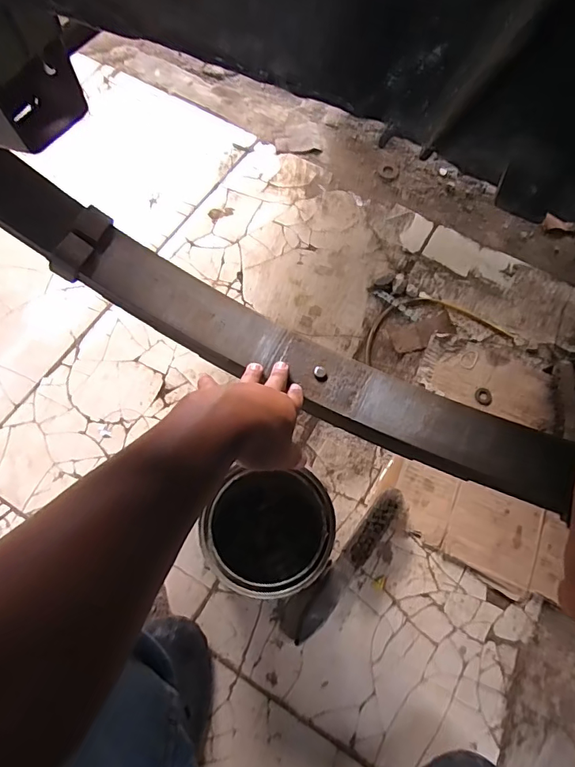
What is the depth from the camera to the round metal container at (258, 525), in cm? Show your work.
Edges: (198, 531), (336, 531)
Actual size parallel to the image plane ≈ 17.3 cm
Apparent size = 336 - 198 = 138 px
Focal length ≈ 460 px
Depth = focal length * actual size / apparent size = 460 * 17.3 / 138 = 57.7 cm
